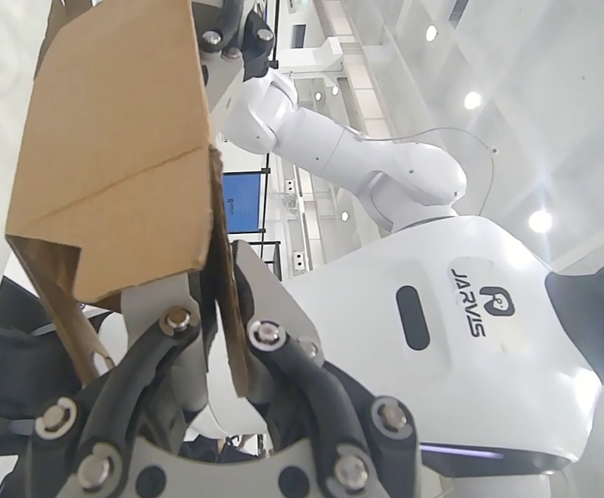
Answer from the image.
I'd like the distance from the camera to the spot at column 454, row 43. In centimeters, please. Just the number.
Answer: 456.9
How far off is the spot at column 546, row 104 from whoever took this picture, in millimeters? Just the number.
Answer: 3775
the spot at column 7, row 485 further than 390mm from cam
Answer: yes
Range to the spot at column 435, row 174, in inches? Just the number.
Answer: 20.8
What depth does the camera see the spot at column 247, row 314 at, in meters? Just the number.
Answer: 0.098
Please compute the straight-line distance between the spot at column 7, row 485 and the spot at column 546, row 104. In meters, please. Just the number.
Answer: 4.827
